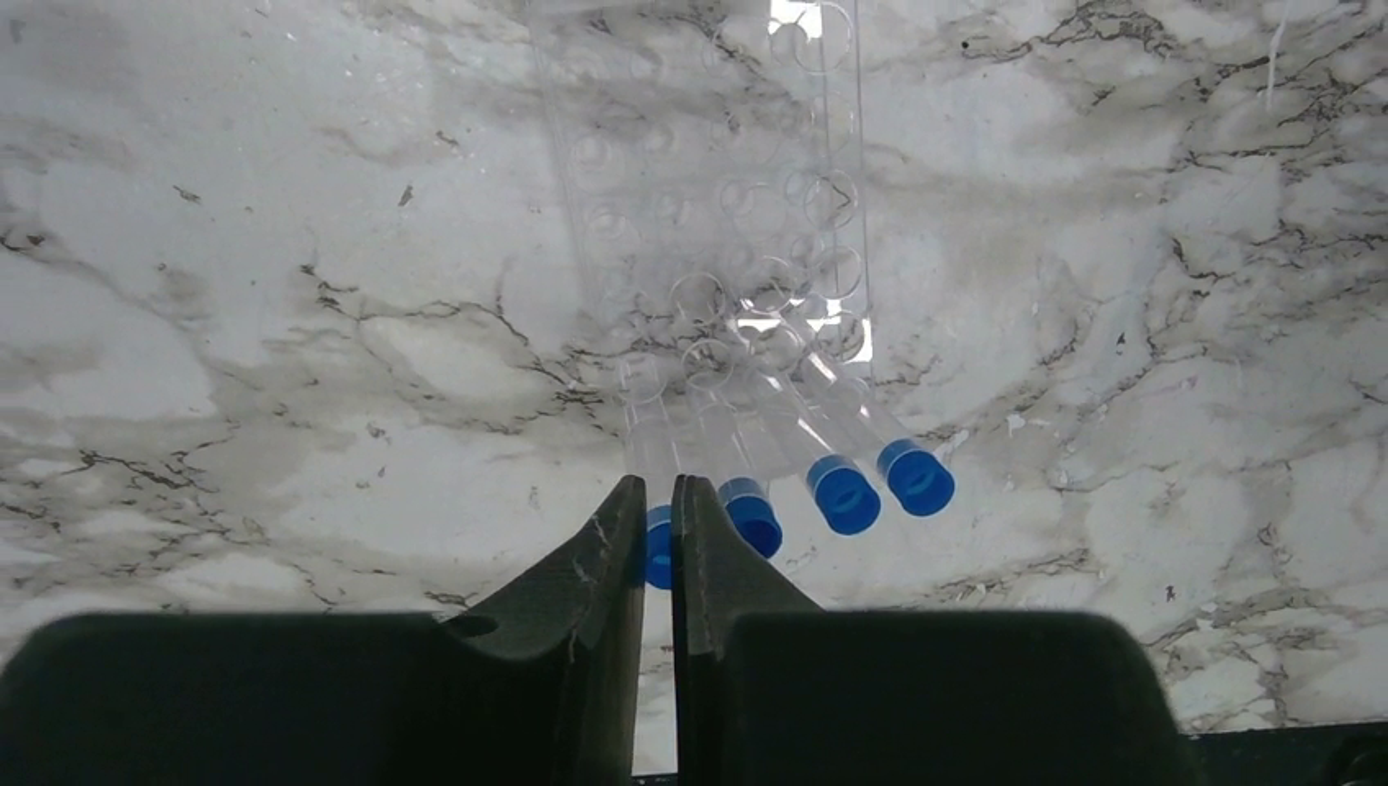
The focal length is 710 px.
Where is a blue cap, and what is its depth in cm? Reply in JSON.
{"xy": [912, 470], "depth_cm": 15.9}
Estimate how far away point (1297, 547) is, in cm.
31.3
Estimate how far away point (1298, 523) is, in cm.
30.6
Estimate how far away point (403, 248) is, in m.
0.201
